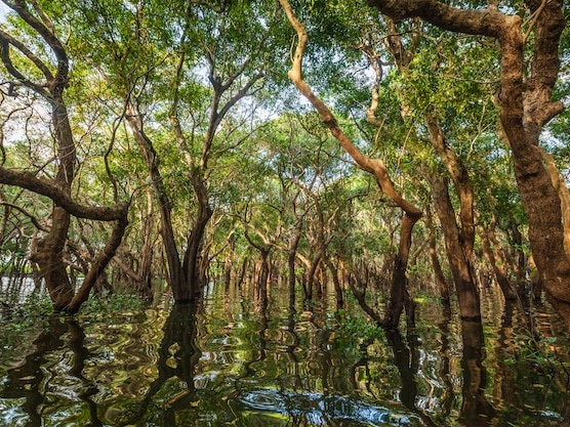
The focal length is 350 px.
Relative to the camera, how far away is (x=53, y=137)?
7.92 meters

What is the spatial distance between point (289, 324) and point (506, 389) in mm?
5342

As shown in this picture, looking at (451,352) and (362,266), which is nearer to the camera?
(451,352)

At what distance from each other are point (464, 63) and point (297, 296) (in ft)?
56.6

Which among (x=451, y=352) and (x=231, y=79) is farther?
(x=231, y=79)

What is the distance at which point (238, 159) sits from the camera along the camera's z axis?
1658 centimetres

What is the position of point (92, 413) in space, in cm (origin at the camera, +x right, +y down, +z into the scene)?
(-165, 171, 292)

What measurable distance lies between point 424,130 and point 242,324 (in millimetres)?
8422

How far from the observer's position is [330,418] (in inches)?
124

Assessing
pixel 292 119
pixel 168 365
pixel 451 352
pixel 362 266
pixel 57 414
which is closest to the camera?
pixel 57 414

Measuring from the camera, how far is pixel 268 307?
508 inches

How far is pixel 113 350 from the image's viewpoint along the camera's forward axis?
5.09 m

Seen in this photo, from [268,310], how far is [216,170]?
8.21 meters

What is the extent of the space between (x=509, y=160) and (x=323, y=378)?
1166 centimetres

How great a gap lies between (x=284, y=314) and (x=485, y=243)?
1155 cm

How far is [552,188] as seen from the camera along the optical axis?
147 inches

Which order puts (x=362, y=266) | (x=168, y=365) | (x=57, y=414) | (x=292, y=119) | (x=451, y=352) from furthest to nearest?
(x=362, y=266) > (x=292, y=119) > (x=451, y=352) > (x=168, y=365) > (x=57, y=414)

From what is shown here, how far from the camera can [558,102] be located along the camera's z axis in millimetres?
4752

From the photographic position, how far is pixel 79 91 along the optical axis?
832 centimetres

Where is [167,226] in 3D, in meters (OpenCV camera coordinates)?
(-4.16, 0.47, 12.16)

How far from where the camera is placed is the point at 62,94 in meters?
7.64

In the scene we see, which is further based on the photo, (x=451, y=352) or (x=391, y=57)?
(x=391, y=57)

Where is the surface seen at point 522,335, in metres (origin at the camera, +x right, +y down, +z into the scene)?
(5.36, 2.76, 8.11)
